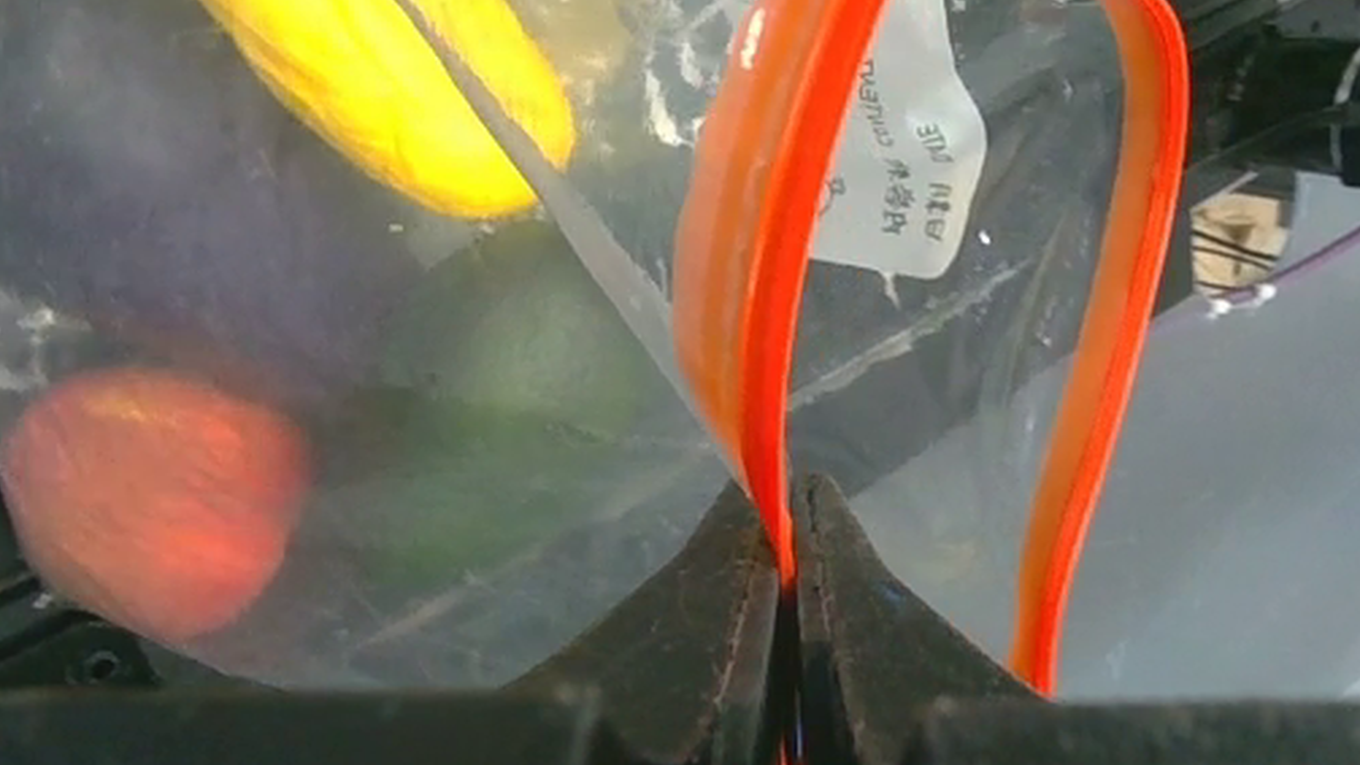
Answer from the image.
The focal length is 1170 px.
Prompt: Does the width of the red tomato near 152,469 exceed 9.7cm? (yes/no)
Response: No

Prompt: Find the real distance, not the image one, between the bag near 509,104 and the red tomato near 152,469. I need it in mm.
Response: 139mm

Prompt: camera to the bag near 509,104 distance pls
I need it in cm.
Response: 25.5cm

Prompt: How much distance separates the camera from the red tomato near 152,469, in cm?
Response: 29.7cm

